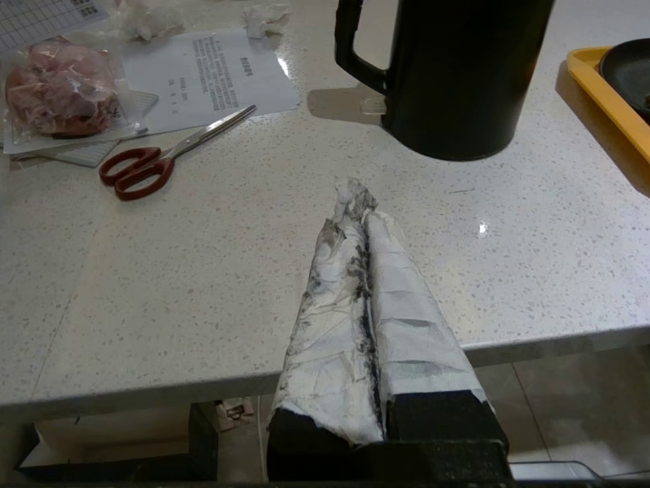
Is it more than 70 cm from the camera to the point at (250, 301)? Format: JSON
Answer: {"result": false}
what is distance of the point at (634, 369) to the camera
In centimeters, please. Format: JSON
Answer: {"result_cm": 114.9}
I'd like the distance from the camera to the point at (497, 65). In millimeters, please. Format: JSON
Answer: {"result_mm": 365}
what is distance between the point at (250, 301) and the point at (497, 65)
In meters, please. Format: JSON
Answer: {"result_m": 0.278}
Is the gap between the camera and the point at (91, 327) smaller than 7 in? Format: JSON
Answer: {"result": false}
